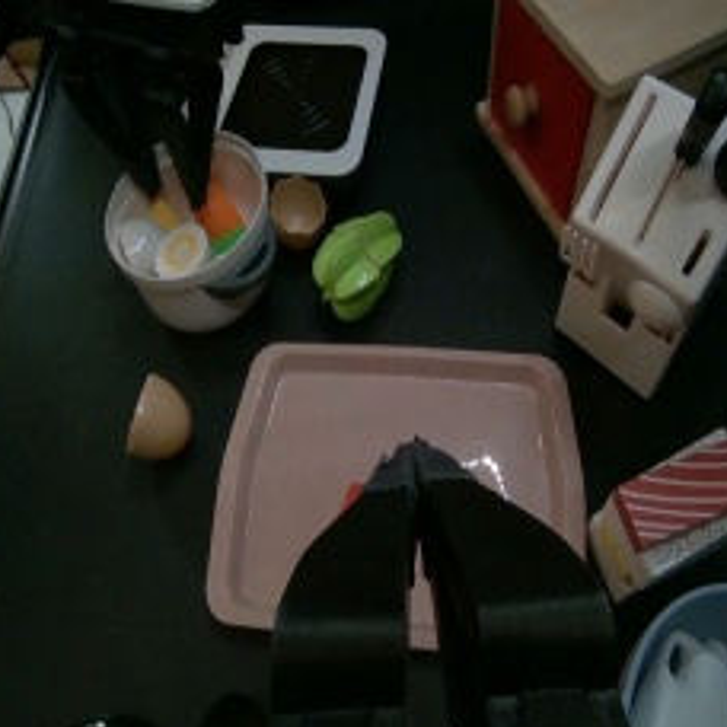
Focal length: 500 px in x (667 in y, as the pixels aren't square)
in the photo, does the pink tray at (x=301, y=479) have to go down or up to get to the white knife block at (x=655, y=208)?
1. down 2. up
2.
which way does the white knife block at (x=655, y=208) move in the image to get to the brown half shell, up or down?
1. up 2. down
2.
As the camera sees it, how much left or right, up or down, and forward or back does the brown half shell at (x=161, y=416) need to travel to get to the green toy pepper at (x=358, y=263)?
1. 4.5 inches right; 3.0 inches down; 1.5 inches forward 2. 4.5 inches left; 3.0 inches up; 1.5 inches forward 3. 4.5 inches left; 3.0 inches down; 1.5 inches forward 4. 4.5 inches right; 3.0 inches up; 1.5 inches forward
4.
